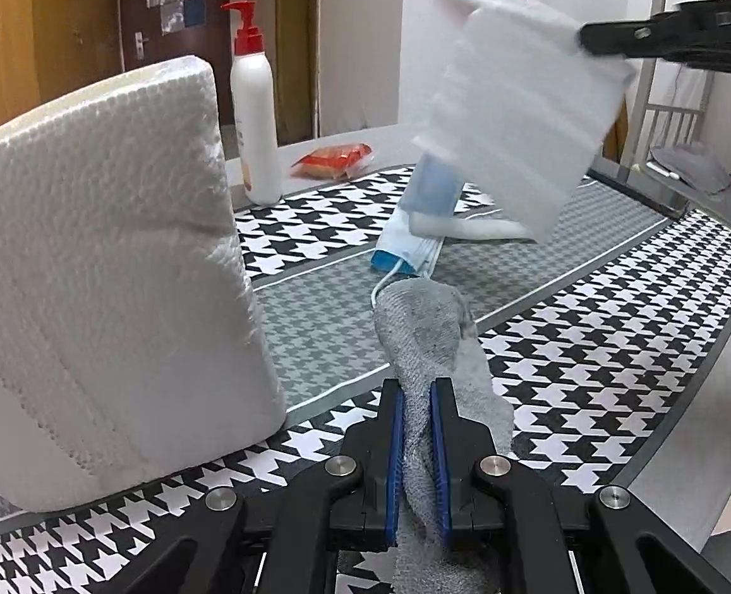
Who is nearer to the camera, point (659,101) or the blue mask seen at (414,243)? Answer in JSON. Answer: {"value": "blue mask seen at (414,243)"}
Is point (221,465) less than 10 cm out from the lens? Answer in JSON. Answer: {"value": false}
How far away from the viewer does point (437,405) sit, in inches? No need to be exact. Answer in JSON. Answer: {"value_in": 4}
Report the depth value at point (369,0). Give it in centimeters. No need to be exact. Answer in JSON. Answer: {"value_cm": 123}
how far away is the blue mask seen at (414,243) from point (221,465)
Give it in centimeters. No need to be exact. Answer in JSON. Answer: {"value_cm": 20}
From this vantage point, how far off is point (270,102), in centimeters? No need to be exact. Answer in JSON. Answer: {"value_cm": 31}
